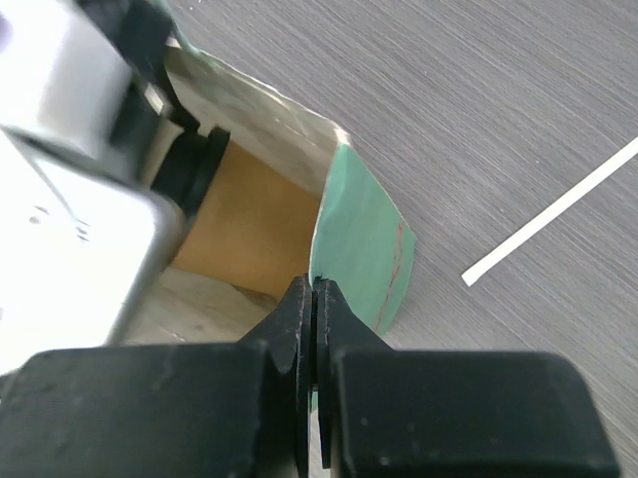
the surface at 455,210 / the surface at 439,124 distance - 95 millimeters
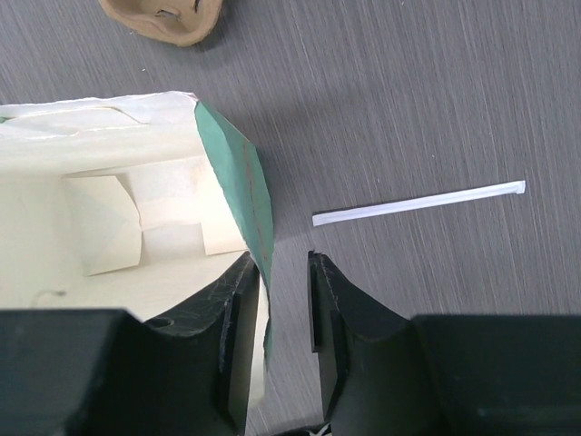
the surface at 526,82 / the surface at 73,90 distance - 465 millimeters
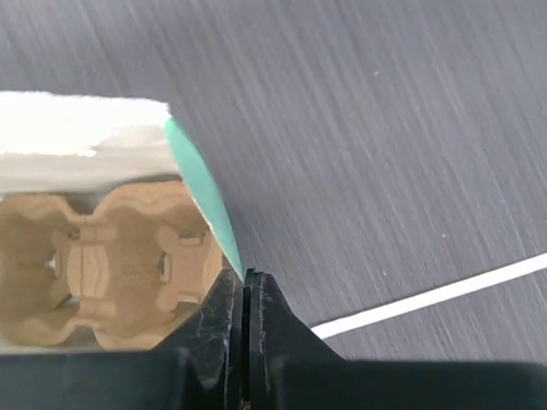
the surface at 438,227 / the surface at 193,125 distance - 231 millimeters
